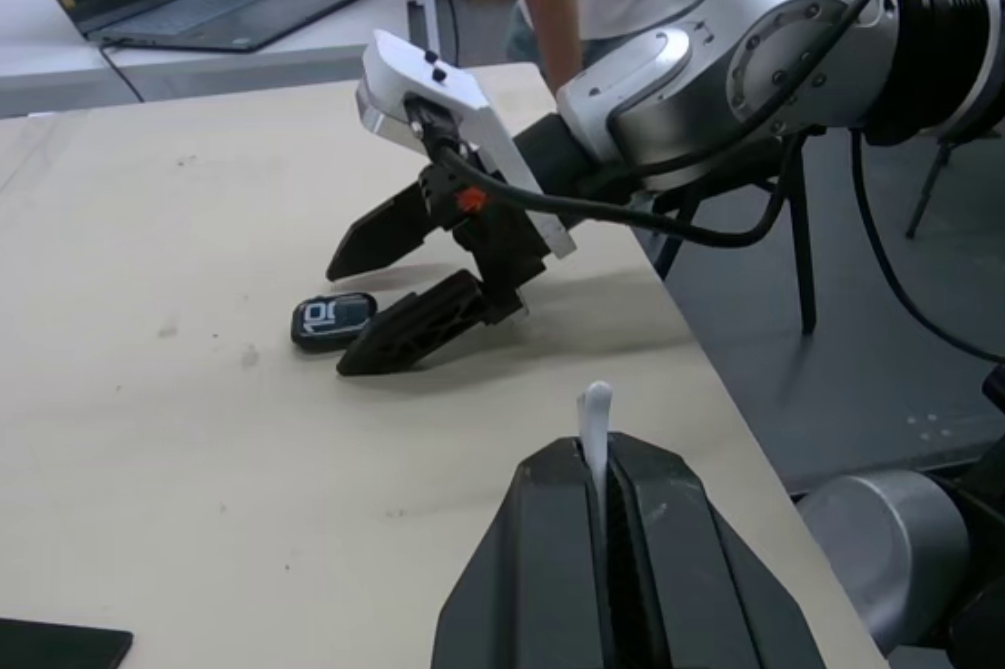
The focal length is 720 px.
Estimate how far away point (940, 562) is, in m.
0.36
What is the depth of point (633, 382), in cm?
30.9
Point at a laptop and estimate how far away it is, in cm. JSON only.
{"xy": [169, 6], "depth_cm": 99.3}
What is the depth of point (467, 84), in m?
0.28
